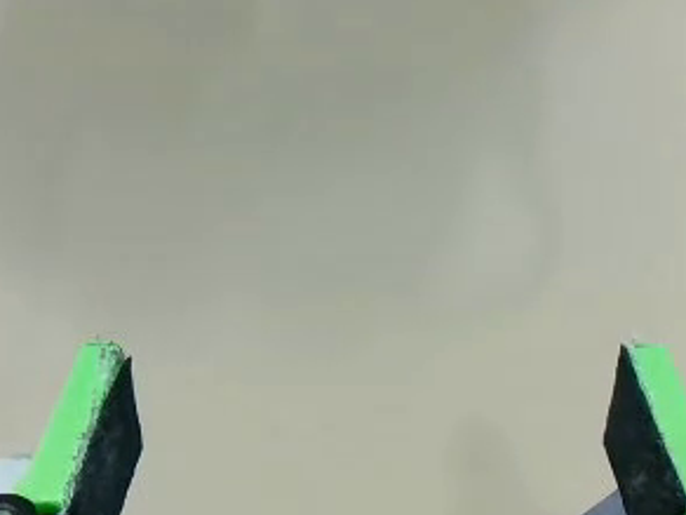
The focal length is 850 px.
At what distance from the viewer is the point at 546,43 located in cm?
35.8

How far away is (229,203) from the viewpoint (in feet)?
1.12

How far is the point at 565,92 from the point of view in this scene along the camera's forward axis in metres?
0.35

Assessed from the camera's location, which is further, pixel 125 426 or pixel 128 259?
pixel 128 259

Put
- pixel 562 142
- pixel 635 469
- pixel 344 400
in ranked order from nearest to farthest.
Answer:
pixel 635 469 → pixel 344 400 → pixel 562 142

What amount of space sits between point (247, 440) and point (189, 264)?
2.86 inches

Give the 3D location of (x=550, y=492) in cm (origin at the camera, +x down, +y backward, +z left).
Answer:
(9.4, -32.4, -8.1)

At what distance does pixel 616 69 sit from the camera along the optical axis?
0.36 meters

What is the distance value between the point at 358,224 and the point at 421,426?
0.273ft

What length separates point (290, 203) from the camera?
1.121 ft

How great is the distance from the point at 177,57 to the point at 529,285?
0.17m

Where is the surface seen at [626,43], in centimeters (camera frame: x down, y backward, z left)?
(-9.3, -36.0, -12.7)

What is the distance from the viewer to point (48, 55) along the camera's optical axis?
0.35 metres

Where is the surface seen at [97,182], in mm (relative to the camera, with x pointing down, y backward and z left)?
(-29, -340, 100)

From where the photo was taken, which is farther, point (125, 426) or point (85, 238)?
point (85, 238)

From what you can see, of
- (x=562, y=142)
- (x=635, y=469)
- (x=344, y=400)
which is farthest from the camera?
(x=562, y=142)

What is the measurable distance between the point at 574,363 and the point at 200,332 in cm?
14.7

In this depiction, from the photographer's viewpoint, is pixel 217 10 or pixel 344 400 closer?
pixel 344 400

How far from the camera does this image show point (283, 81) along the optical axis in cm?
35.1

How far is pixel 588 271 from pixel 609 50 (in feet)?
0.33

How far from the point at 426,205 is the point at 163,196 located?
10.6 centimetres

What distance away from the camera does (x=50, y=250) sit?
1.098ft

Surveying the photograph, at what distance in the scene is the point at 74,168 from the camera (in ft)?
1.12
